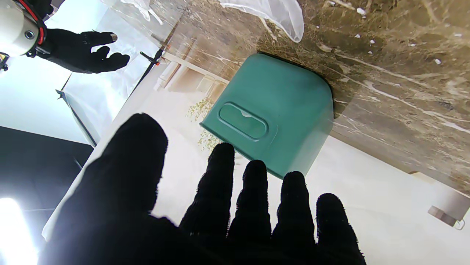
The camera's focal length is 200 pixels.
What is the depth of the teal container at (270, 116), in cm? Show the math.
Physical size ~ 14.5 cm
Edge pixels: (246, 158), (307, 70)
Apparent size = sqrt((307 - 246)**2 + (158 - 70)**2) = 107 px
Depth = focal length * physical size / apparent size = 200 * 14.5 / 107 = 27.1 cm
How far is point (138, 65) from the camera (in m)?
1.753
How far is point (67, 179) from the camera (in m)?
2.864
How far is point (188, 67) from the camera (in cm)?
95.3
